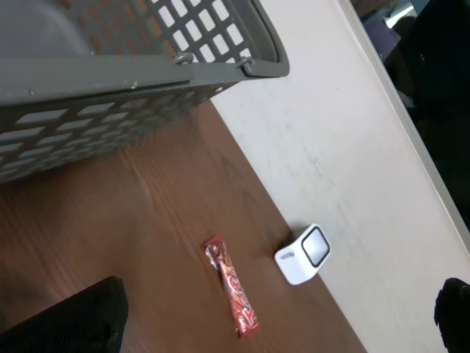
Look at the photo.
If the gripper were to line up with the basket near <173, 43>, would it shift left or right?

left

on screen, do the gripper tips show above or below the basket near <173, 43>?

below

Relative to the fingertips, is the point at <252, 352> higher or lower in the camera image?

lower

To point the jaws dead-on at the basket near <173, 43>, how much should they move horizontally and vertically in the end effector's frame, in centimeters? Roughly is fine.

left by 14 centimeters and up by 5 centimeters

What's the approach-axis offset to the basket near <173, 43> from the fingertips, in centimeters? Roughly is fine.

roughly 40 centimeters

